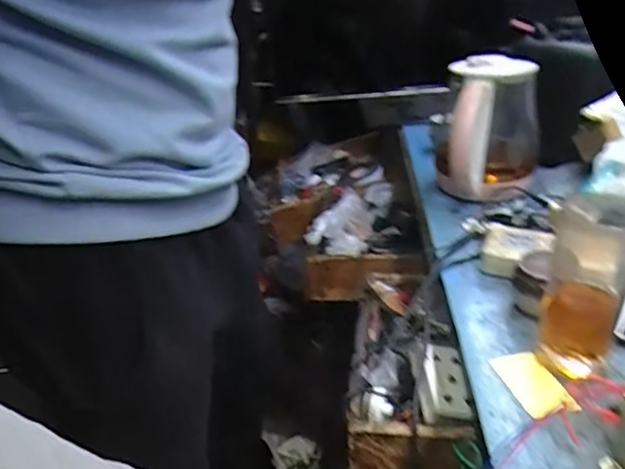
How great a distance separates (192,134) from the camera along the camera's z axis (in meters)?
0.499

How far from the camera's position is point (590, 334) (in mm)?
471

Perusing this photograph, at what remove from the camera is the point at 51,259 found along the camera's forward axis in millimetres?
461

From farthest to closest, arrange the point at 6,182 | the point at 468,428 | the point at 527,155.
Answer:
the point at 527,155 > the point at 468,428 > the point at 6,182

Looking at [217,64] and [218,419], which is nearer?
[217,64]

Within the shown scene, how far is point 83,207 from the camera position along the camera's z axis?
0.447 m

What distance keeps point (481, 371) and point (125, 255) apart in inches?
13.13

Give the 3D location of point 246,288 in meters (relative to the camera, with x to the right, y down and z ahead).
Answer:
(-0.083, 0.067, 0.675)

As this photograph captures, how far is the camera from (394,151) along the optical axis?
1.525 m

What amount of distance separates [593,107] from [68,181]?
2.357 feet

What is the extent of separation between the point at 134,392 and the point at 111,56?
1.093 feet

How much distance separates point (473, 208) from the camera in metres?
0.817

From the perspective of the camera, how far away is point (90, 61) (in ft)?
1.211

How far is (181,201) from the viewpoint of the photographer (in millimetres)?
495

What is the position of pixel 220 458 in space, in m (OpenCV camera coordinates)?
(-0.199, 0.481, 1.171)

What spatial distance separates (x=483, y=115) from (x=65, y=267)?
0.558m

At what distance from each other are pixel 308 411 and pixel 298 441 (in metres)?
0.111

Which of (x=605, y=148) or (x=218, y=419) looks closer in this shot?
(x=605, y=148)

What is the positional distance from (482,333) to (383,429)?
0.140 m

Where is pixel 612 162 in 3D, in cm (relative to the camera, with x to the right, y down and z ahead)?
(37.6, -9.0, 68.1)

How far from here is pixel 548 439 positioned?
0.418 meters

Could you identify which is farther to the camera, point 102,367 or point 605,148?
point 605,148

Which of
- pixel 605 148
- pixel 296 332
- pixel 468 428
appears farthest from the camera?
pixel 296 332
